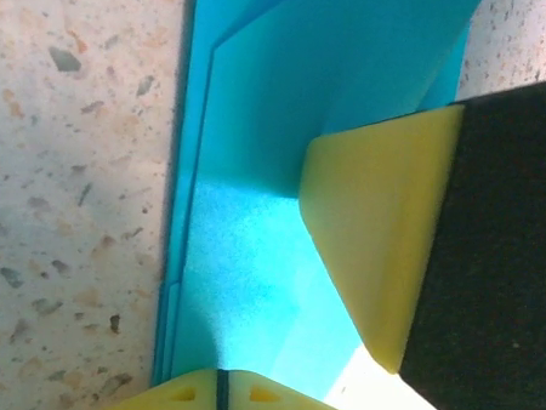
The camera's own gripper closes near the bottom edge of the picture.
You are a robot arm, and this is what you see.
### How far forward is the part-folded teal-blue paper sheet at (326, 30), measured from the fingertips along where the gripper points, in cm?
2.9 cm

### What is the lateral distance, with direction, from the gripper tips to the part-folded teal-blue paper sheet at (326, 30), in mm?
Right 19 mm

